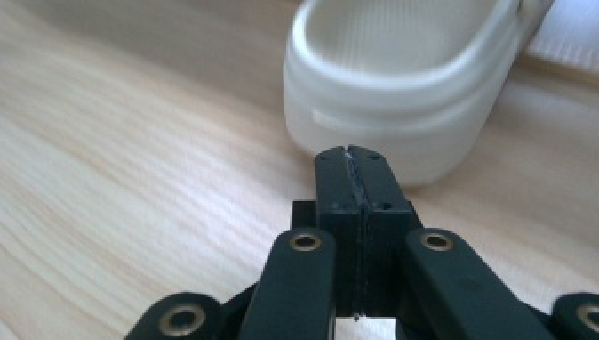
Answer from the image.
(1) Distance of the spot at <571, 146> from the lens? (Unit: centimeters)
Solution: 17.9 cm.
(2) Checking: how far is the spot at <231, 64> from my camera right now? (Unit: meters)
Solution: 0.234 m.
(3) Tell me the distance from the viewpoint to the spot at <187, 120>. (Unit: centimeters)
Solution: 21.1 cm.
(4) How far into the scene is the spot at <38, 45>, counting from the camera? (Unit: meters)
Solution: 0.264 m.
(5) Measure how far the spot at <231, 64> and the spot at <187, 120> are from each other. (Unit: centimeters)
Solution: 4.8 cm.
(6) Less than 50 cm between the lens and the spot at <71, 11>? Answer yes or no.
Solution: Yes.
